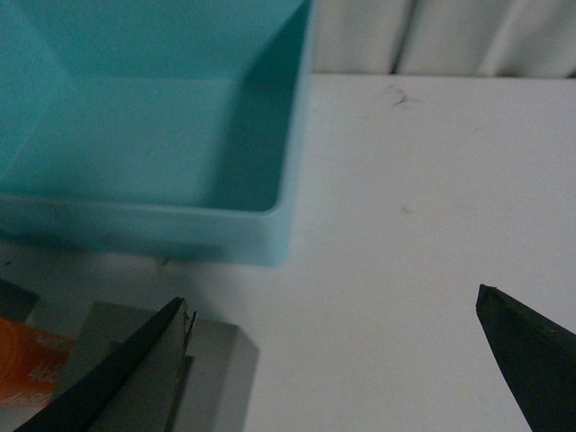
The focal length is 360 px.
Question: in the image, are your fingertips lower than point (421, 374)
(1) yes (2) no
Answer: 2

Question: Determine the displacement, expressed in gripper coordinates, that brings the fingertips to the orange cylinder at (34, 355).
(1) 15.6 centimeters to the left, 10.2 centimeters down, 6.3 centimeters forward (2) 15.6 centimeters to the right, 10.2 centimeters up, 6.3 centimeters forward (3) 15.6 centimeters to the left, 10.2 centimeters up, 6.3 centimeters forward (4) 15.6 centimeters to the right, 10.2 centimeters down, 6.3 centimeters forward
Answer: 1

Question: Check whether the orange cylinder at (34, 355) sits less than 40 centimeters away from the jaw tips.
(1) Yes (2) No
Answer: 1

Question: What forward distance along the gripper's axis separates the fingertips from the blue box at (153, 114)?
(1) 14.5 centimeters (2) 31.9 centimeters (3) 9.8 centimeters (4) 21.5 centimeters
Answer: 2

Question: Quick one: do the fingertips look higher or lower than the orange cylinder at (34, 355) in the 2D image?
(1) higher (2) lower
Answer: 1

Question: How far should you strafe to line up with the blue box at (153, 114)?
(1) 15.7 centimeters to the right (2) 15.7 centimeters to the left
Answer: 2

